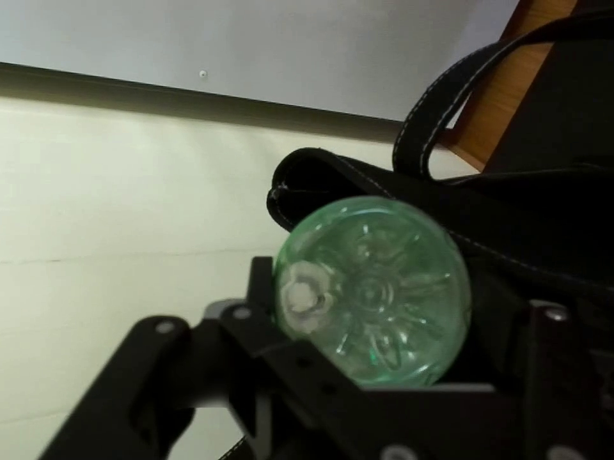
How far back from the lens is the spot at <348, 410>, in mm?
About 80 mm

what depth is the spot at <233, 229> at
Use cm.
About 56.8 cm

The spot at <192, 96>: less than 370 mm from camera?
No

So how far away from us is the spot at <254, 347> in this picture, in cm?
About 10.3 cm

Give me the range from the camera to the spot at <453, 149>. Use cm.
About 116.3 cm

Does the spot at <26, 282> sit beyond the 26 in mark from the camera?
No

